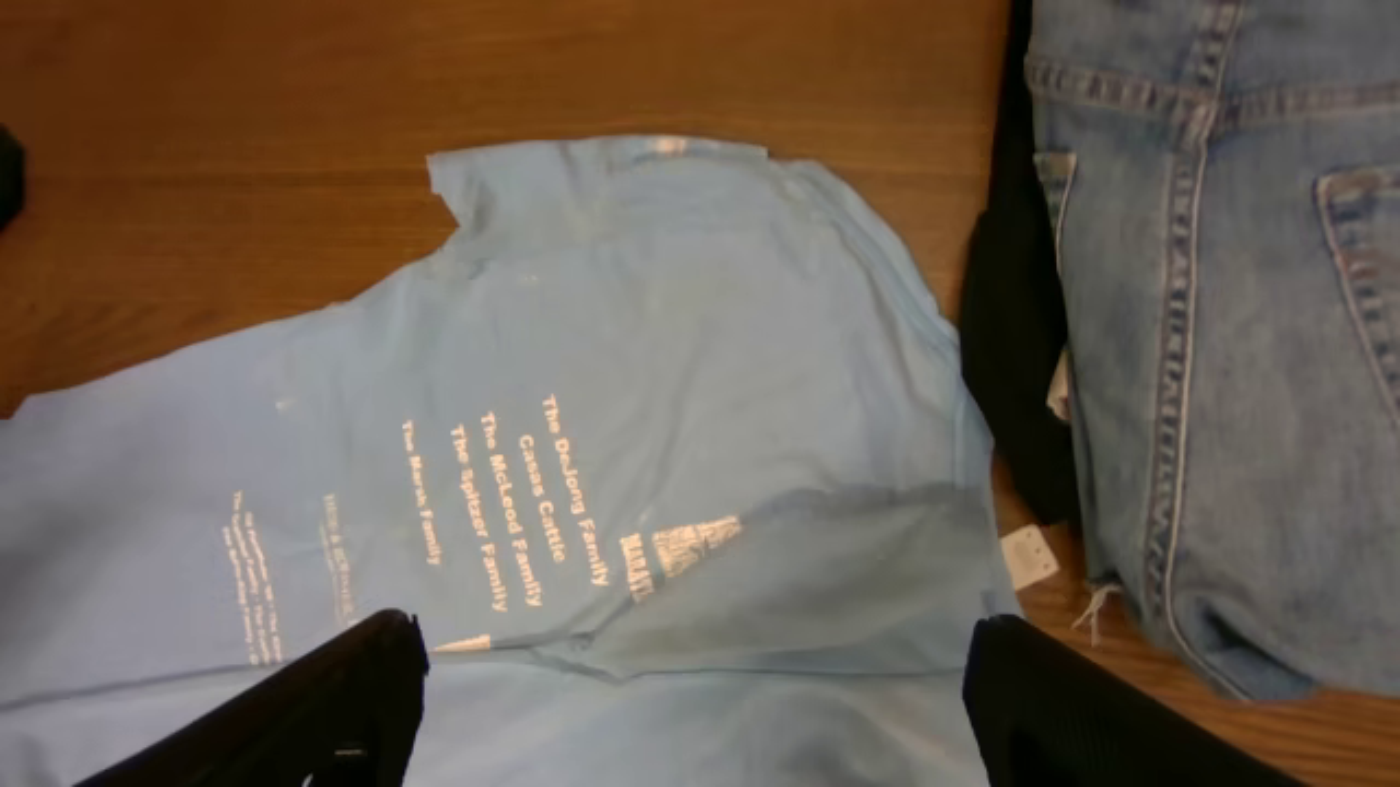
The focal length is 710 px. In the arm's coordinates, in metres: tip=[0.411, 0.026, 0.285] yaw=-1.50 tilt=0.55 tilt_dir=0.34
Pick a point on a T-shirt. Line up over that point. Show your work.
T-shirt: at (615, 449)
Spot straight below the gripper: (781, 509)
Offset right in the image ≈ -0.093 m
Offset up in the image ≈ 0.032 m
Image right, in the arm's axes = (cos(yaw), sin(yaw)) = (cos(-1.50), sin(-1.50)) = (0.071, -0.997)
Image up, in the arm's axes = (-sin(yaw), cos(yaw)) = (0.997, 0.071)
Move = offset right × image right + offset up × image up = -0.093 × (0.071, -0.997) + 0.032 × (0.997, 0.071) = (0.025, 0.095) m
New position = tip + move = (0.411, 0.026) + (0.025, 0.095) = (0.436, 0.121) m
Distance to move = √(0.025² + 0.095²) = 0.098 m
Lined up before the move (within 0.02 m)? 0.098 ≥ 0.02, so no
